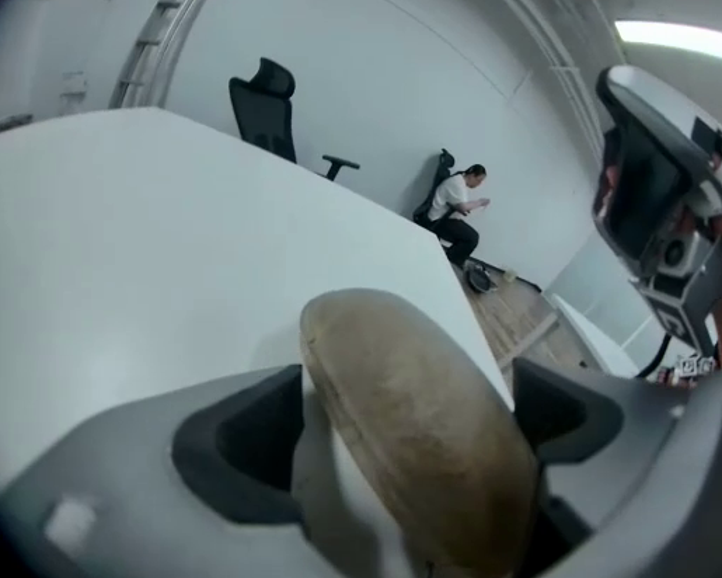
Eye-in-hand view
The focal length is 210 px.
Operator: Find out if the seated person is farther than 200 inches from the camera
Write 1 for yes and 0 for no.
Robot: 0
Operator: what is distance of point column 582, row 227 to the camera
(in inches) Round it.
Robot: About 105 inches
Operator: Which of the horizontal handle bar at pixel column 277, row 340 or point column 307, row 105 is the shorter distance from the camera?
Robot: There isn't a horizontal handle bar in this view.
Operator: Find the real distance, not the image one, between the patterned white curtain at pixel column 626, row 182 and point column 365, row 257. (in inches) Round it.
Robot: I'd need a view that shows the patterned white curtain, and this one doesn't.
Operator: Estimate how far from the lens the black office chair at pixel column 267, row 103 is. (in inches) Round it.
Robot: About 32 inches
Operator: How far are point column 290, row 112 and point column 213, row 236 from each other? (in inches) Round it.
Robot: About 51 inches
